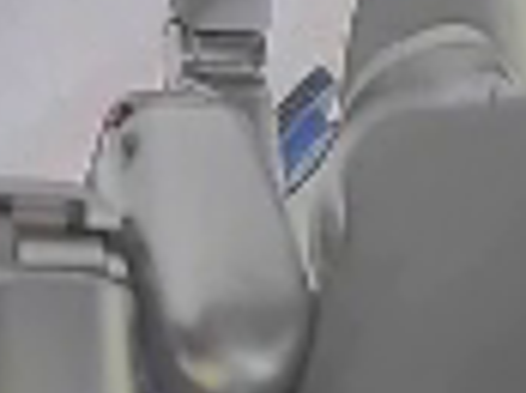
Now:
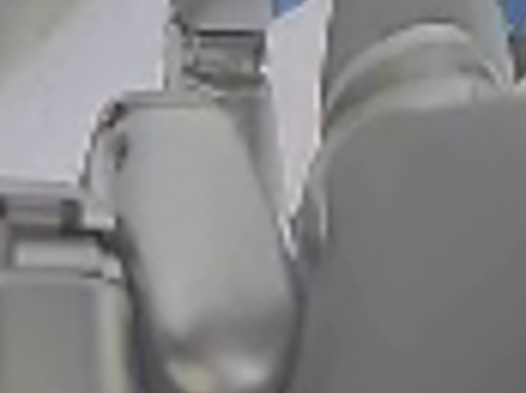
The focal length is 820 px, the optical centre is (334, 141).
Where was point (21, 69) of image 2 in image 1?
out of view
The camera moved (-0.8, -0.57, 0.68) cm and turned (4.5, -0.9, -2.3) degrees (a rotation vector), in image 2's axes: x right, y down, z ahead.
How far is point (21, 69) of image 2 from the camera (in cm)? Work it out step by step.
Match in image 1: out of view, so can't triangulate
Depth by eye: about 12.8 cm
